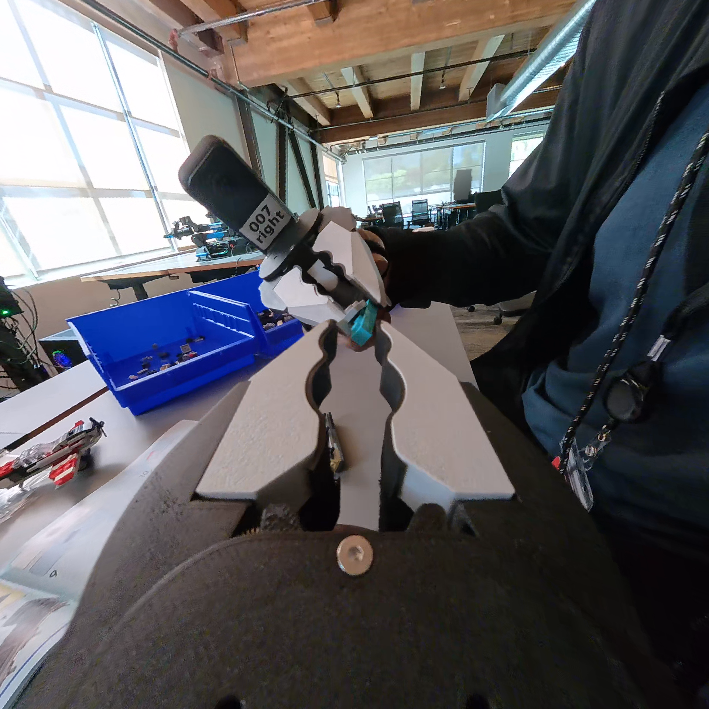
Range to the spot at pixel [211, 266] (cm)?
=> Approx. 191.0 cm
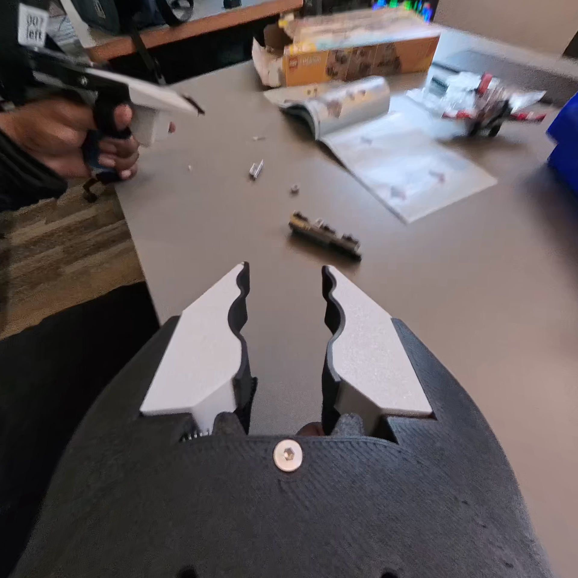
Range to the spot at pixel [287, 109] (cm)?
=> Approx. 38.6 cm
